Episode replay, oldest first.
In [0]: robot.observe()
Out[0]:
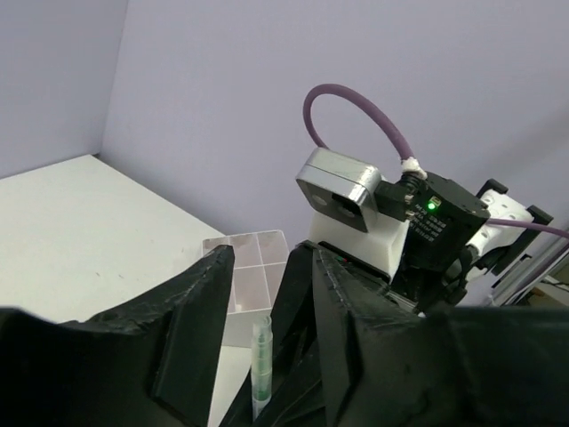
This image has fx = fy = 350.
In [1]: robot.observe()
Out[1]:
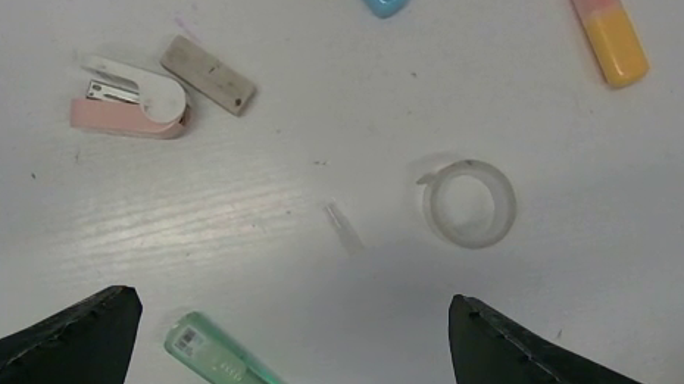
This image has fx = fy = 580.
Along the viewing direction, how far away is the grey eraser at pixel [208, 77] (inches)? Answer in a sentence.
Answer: Measured from the camera, the grey eraser at pixel [208, 77] is 13.0 inches away.
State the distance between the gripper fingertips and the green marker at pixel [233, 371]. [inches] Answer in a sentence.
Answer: The distance separating the green marker at pixel [233, 371] from the fingertips is 7.7 inches.
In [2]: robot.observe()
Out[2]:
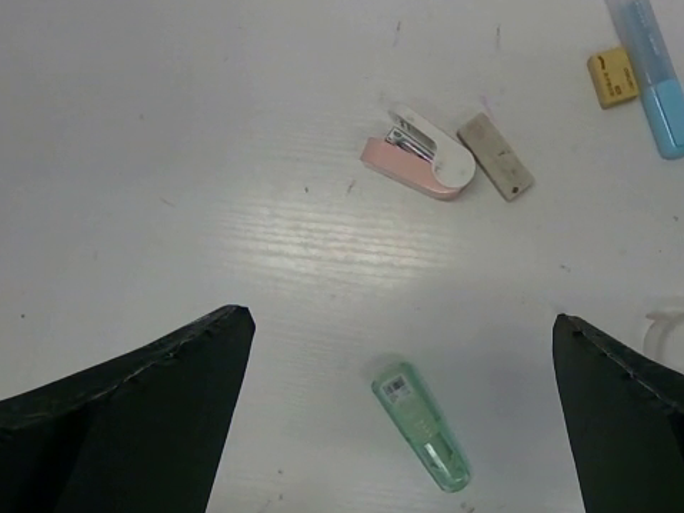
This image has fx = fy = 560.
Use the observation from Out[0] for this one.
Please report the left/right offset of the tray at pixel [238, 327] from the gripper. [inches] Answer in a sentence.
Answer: For the fingers to line up with the tray at pixel [238, 327], the hand should shift 2.7 inches to the left.
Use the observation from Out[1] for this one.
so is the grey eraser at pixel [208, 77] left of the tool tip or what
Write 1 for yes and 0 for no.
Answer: 1
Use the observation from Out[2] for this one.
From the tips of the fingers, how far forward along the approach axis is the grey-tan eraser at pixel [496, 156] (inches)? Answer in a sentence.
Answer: Counting only the direction the gripper points, the grey-tan eraser at pixel [496, 156] is ahead of the jaw tips by 7.3 inches.
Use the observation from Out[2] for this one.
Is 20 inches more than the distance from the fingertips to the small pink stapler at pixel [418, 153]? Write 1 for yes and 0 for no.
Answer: 1
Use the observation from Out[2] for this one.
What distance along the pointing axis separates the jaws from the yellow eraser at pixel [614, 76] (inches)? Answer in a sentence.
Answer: The fingertips would draw level with the yellow eraser at pixel [614, 76] after a forward move of 8.9 inches.
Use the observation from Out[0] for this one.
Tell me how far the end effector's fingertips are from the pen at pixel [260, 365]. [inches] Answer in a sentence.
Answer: The separation between the fingertips and the pen at pixel [260, 365] measures 2.9 inches.
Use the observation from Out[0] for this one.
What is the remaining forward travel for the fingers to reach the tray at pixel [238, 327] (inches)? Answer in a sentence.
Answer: Counting only the direction the gripper points, the tray at pixel [238, 327] is ahead of the jaw tips by 5.4 inches.
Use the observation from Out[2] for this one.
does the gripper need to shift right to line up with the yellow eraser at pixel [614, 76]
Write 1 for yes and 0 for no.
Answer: 1
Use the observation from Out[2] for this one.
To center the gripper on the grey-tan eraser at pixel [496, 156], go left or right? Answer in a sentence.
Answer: Horizontally, the grey-tan eraser at pixel [496, 156] is offset from the gripper to the right.
